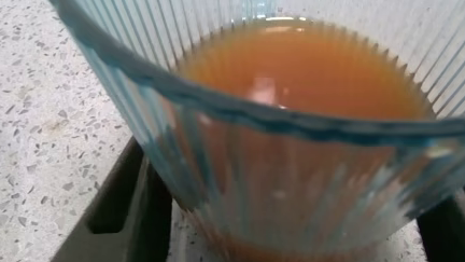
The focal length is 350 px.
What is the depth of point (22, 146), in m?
0.150
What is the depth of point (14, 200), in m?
0.136
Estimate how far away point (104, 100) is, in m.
0.165
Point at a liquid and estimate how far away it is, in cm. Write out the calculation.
Pixel: (293, 64)
Endpoints: (197, 47), (411, 84)
Size in pixels = sqrt((411 - 197)^2 + (84 - 47)^2) = 217 px
Actual size ≈ 7.0 cm
Depth = focal length * actual size / size in pixels = 350 * 7.0 / 217 = 11.3 cm
